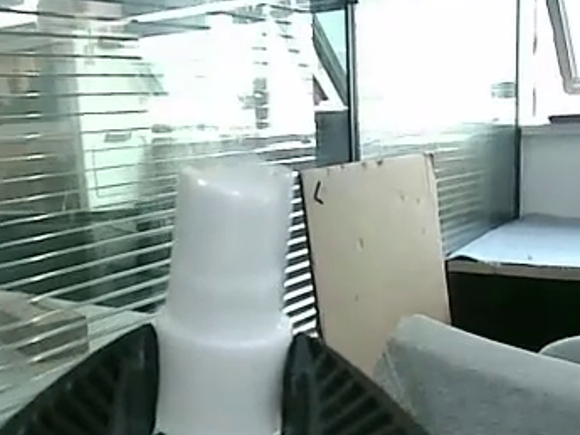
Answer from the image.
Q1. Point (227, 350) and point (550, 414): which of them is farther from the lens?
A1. Point (550, 414)

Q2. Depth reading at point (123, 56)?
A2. About 104.2cm

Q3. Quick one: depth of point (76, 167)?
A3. About 97.2cm

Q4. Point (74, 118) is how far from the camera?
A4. About 97.0cm

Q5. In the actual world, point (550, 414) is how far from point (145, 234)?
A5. About 70.3cm

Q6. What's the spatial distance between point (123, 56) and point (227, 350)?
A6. About 96.7cm

